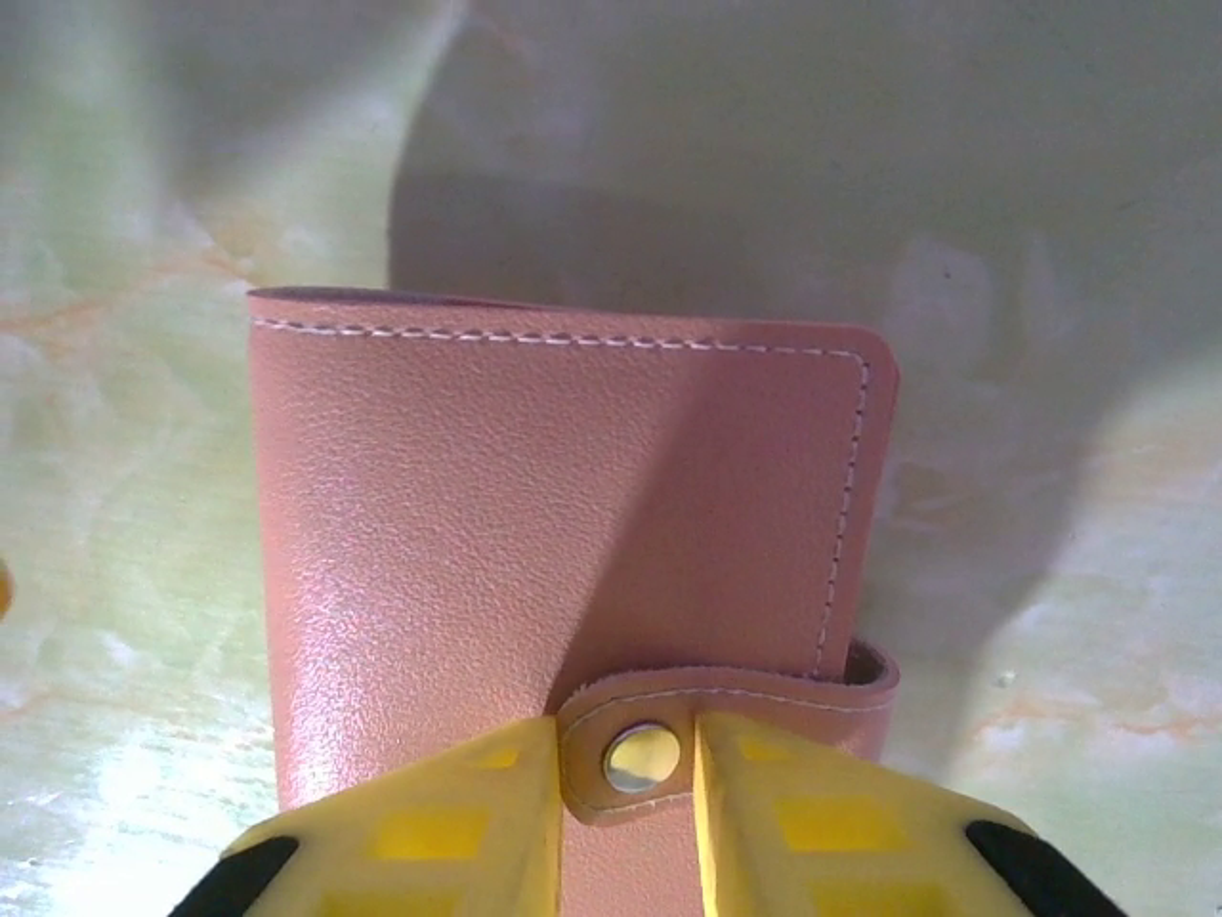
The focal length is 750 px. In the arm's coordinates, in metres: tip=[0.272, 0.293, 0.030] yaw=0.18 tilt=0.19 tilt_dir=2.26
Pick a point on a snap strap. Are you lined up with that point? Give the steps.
Snap strap: pixel (644, 759)
Where the gripper would land: (630, 751)
Offset right in the picture ≈ 0.003 m
Offset up in the picture ≈ 0.003 m
Picture right, in the arm's axes = (cos(yaw), sin(yaw)) = (cos(0.18), sin(0.18)) = (0.984, 0.179)
Picture up, in the arm's axes = (-sin(yaw), cos(yaw)) = (-0.179, 0.984)
Move = offset right · picture right + offset up · picture up = 0.003 · (0.984, 0.179) + 0.003 · (-0.179, 0.984) = (0.002, 0.003) m
New position = tip + move = (0.272, 0.293) + (0.002, 0.003) = (0.274, 0.296) m
Length of the move = √(0.002² + 0.003²) = 0.004 m
Lined up (within 0.02 m)? 0.004 < 0.02, so yes
